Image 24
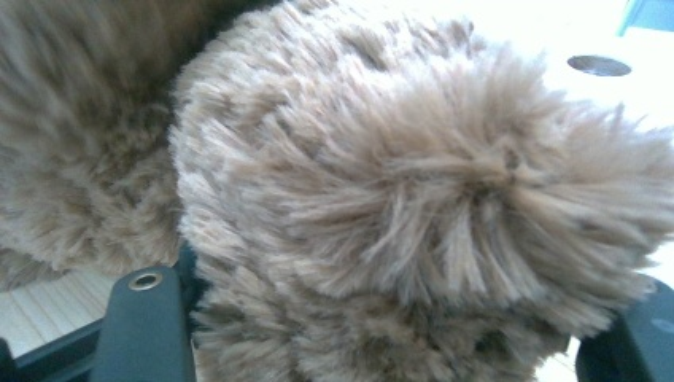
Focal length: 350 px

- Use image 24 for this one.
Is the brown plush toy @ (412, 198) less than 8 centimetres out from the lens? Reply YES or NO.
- YES
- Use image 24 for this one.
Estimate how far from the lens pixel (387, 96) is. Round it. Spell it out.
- Six centimetres
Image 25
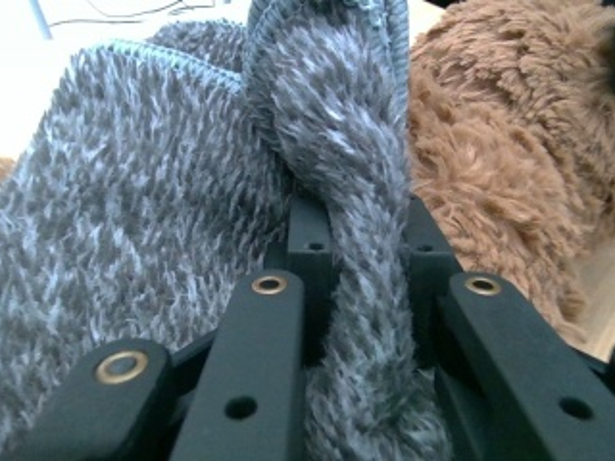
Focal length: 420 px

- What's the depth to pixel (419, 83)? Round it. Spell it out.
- Sixteen centimetres
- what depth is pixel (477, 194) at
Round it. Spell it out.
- Thirteen centimetres
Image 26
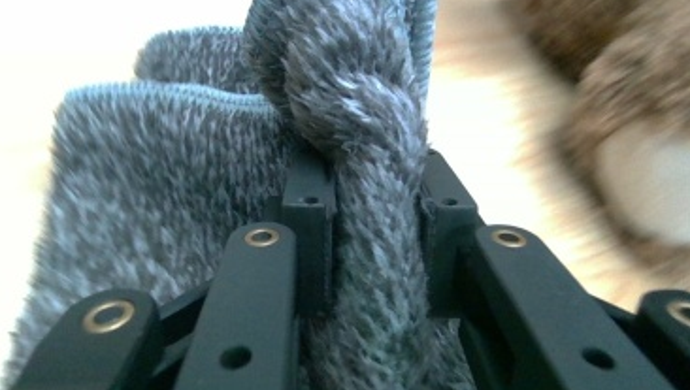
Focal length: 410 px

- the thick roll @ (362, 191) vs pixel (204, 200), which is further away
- Pixel (204, 200)
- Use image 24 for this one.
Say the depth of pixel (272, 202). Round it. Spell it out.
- Seven centimetres
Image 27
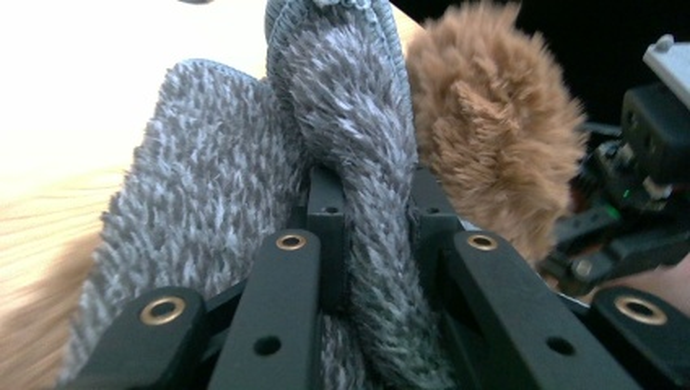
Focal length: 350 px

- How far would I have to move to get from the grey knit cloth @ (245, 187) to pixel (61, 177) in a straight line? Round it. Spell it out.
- Seventeen centimetres
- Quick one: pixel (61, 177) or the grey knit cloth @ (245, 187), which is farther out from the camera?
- Pixel (61, 177)
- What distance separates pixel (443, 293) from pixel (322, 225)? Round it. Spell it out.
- Three centimetres
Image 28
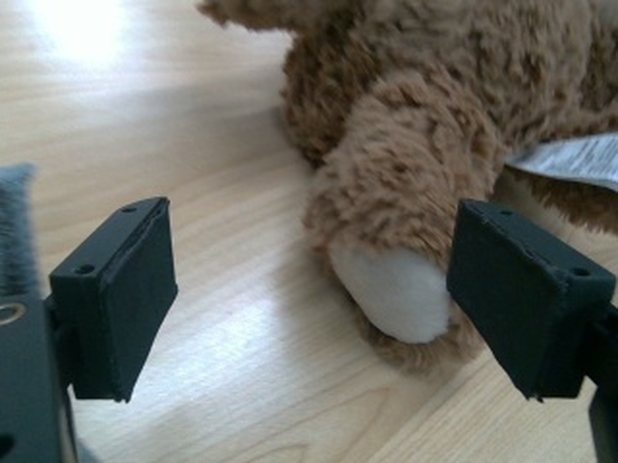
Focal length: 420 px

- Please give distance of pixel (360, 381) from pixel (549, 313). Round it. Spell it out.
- Ten centimetres
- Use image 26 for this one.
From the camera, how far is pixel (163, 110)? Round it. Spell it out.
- Eleven centimetres
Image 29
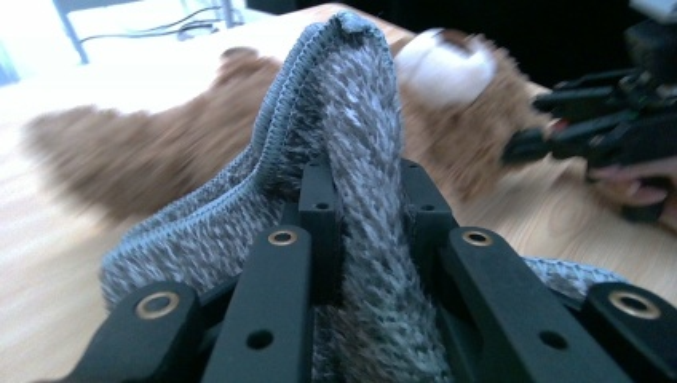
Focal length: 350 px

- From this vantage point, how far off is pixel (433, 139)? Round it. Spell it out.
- Twenty-two centimetres
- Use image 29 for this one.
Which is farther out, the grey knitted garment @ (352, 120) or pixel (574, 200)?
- Pixel (574, 200)
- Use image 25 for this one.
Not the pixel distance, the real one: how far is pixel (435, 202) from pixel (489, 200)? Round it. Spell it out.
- Two centimetres
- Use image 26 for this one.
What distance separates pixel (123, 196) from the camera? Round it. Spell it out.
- Eleven centimetres
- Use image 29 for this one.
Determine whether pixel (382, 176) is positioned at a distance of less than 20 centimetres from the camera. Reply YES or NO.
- YES
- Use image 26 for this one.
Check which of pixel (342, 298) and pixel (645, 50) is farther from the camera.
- Pixel (645, 50)
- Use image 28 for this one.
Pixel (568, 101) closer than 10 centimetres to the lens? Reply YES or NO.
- NO
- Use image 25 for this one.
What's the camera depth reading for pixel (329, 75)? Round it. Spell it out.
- Nine centimetres
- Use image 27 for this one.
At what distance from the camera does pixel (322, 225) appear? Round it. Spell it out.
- Eight centimetres
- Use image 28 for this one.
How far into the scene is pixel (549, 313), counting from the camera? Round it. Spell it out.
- Seven centimetres
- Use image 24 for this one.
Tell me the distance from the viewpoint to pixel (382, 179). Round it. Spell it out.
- Six centimetres
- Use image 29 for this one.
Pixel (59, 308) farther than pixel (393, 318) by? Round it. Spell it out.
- Thirteen centimetres
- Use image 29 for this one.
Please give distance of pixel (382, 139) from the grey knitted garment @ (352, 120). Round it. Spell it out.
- One centimetre
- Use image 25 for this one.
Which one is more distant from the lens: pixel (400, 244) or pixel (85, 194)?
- Pixel (85, 194)
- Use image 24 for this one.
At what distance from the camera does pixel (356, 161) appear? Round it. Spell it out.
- Six centimetres
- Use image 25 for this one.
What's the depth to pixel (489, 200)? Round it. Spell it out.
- Thirteen centimetres
